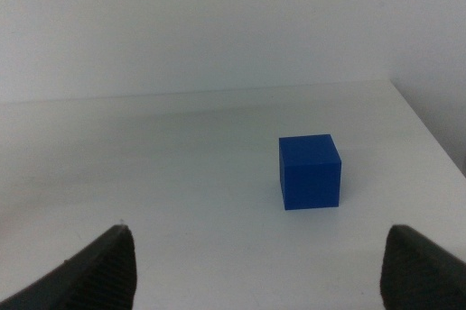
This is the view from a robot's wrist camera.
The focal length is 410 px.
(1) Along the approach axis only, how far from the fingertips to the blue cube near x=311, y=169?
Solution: Looks like 23.1 centimetres.
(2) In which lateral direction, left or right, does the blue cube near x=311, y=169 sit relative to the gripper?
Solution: Right.
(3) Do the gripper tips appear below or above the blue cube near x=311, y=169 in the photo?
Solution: The gripper tips appear below the blue cube near x=311, y=169 in the photo.
